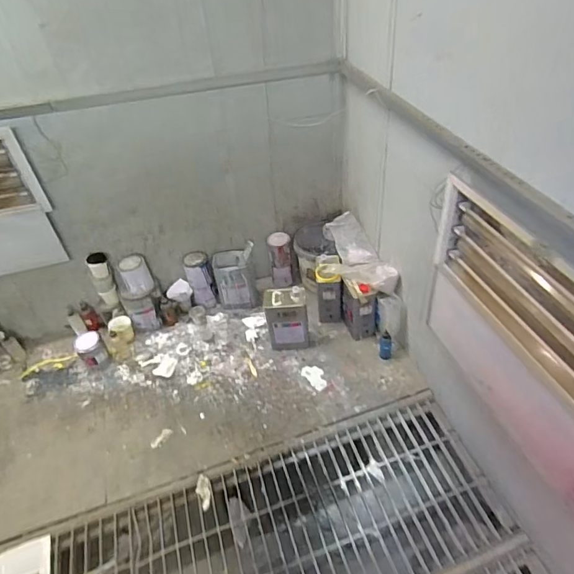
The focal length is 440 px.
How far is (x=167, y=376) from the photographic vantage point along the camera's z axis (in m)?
1.789

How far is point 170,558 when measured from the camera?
4.402 feet

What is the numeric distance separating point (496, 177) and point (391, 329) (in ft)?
2.927

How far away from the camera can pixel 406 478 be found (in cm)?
143.5

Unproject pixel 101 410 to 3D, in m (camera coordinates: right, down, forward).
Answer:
(-0.689, 0.467, 1.727)

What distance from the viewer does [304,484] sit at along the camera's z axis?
145.9cm

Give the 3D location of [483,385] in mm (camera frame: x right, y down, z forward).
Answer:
(564, 283, 1201)

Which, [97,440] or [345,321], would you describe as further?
[345,321]

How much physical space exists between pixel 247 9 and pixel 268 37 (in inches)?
4.27

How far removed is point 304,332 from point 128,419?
727mm

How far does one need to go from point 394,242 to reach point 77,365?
53.90 inches

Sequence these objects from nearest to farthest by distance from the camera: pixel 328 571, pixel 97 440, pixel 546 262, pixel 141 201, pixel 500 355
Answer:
pixel 546 262
pixel 500 355
pixel 328 571
pixel 97 440
pixel 141 201

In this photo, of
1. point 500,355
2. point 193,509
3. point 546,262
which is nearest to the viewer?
point 546,262

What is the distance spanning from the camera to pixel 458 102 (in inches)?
42.42

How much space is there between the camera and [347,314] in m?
1.854

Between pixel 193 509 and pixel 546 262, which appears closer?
pixel 546 262

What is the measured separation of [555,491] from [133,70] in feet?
5.725

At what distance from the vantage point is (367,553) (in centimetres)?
127.6

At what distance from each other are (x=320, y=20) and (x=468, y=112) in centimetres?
80.1

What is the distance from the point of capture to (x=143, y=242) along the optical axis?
190.0 centimetres

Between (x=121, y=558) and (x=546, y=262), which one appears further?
(x=121, y=558)

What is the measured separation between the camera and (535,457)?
41.48 inches

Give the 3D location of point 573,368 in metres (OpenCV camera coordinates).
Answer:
(0.596, 0.169, 0.854)
